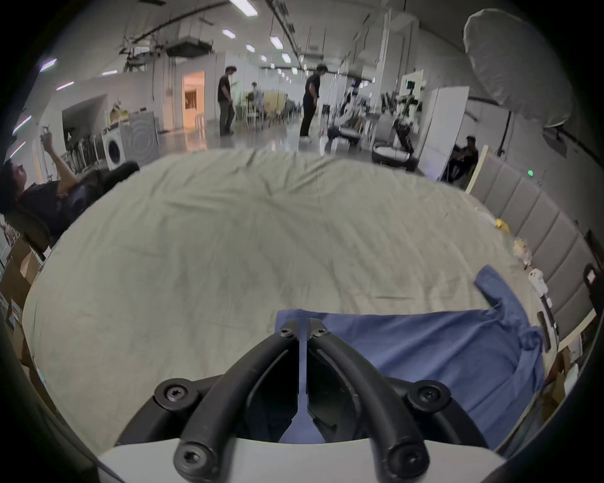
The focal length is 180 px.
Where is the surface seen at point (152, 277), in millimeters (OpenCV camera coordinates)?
(-246, 58, 223)

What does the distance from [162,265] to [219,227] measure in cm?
13.2

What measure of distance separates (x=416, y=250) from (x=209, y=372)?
42.3cm

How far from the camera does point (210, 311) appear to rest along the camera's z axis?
0.674 ft

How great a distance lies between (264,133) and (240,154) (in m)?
3.959

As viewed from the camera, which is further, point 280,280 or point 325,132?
point 325,132

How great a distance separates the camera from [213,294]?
224mm

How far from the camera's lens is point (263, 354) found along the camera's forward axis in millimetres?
69

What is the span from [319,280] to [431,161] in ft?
10.836

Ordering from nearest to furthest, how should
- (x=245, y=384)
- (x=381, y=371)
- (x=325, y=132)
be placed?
1. (x=245, y=384)
2. (x=381, y=371)
3. (x=325, y=132)

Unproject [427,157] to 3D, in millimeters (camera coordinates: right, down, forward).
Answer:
(2224, -1516, 2446)

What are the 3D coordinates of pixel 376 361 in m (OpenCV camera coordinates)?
(0.091, 0.147, 0.176)

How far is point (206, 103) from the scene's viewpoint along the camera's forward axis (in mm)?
4485

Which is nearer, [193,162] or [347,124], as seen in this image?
[193,162]

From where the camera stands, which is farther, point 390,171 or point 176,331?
point 390,171

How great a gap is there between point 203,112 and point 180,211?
709.8 cm

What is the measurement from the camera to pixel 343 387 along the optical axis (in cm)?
5.5

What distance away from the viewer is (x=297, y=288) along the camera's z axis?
248 millimetres

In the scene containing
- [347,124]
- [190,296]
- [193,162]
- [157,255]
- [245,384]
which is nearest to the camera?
[245,384]

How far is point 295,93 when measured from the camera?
15.518 ft

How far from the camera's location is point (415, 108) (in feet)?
5.383

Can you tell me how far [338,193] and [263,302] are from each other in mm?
376

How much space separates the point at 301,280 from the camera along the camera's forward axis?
25.9cm
